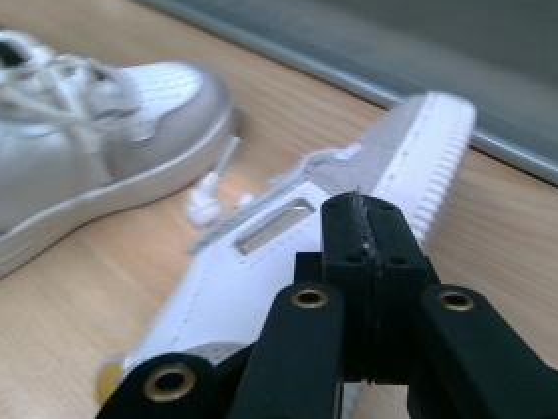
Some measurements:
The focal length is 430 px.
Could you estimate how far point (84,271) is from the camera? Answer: 19.4 cm
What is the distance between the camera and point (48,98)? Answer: 17.8 cm
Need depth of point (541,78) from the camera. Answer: 25.0 cm
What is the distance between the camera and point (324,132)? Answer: 24.0 cm
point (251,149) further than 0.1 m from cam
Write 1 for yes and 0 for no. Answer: 1
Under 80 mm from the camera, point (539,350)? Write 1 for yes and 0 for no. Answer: 0
